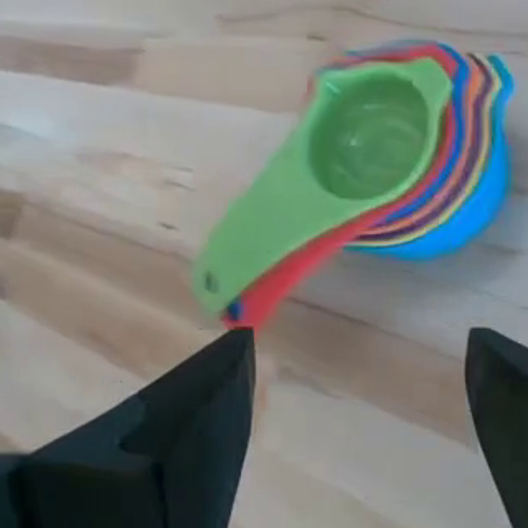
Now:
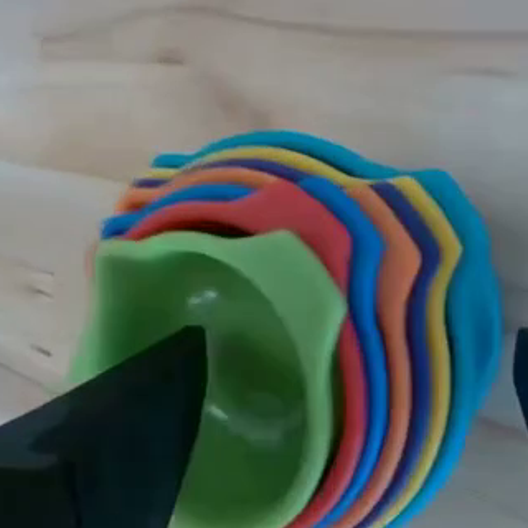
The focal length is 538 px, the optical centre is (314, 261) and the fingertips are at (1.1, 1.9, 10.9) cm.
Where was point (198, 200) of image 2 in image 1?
[389, 52]
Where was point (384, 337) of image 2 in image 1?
[473, 110]
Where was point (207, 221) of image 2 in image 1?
[389, 59]
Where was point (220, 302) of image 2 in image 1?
[377, 108]
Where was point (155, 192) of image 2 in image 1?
[353, 56]
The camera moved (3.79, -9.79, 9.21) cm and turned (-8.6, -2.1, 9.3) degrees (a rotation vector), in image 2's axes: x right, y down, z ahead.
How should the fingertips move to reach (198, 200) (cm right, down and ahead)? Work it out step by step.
In image 1: (389, 52)
Lens distortion: small
With the camera's turn undone = (389, 52) rotated by (8.6, 2.1, -9.3) degrees = (371, -61)
Shift in y = -61 − 200 = -261 px
Pixels from centre = -61 − 261 = -322 px
Depth = (focal length × move down − pixels from centre × move ahead) / shift = (538 × (-9.79) − (-322) × 9.21) / (-261) = (-5267.02 − (-2965.62)) / (-261) = -2301.4 / (-261) = 8.8 cm
Right of the camera = (x − centre x) × depth / focal length = (198 − 314) × 8.8 / 538 = -1.9 cm
Down from the camera = (y − centre y) × depth / focal length = (200 − 261) × 8.8 / 538 = -1.0 cm
From the fingertips = (right, down, depth) − fingertips = (-1.9, -1.0, 8.8) − (1.1, 1.9, 10.9) = (-3.0, -2.9, -2.1) cm
Is that point where the fingertips would close? no
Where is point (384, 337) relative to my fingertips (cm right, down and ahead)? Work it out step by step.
In image 1: (473, 110)
Lens distortion: small
With the camera's turn undone = (473, 110) rotated by (8.6, 2.1, -9.3) degrees = (470, -11)
Shift in y = -11 − 337 = -348 px
Pixels from centre = -11 − 261 = -272 px
Depth = (focal length × move down − pixels from centre × move ahead) / shift = (538 × (-9.79) − (-272) × 9.21) / (-348) = (-5267.02 − (-2505.12)) / (-348) = -2761.9 / (-348) = 7.9 cm
Right of the camera = (x − centre x) × depth / focal length = (384 − 314) × 7.9 / 538 = 1.0 cm
Down from the camera = (y − centre y) × depth / focal length = (337 − 261) × 7.9 / 538 = 1.1 cm
From the fingertips = (right, down, depth) − fingertips = (1.0, 1.1, 7.9) − (1.1, 1.9, 10.9) = (-0.1, -0.8, -3.0) cm
Is that point where the fingertips would close? maybe
